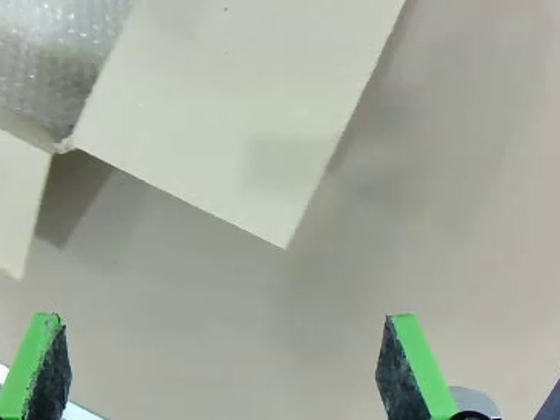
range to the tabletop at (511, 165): 17 inches.
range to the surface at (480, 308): 18 inches.
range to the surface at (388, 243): 17 inches.
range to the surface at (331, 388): 17 inches.
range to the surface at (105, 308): 16 inches.
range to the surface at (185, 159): 12 inches.
